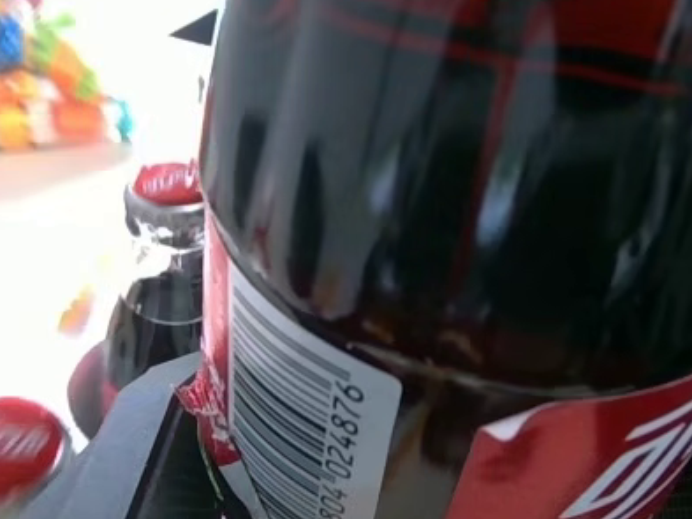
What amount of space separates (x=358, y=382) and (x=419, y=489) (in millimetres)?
11

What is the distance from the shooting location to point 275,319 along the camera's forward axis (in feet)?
0.179

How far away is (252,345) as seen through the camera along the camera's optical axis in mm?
57

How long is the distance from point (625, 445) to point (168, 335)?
0.524 ft

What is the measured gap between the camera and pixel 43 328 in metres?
0.368

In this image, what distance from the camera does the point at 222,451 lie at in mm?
67

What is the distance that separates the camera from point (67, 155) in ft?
1.614

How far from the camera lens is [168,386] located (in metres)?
0.077

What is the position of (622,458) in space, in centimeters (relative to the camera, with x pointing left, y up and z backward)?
(-2.2, -1.6, -5.5)

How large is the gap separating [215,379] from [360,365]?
1.9cm

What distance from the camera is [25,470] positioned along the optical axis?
0.106 meters

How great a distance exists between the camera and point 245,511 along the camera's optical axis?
6.7 centimetres

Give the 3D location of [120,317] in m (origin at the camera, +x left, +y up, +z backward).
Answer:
(0.064, -0.017, -0.197)

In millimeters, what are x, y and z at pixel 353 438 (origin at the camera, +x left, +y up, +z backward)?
(-1, -14, -55)

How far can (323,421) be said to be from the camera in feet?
0.181
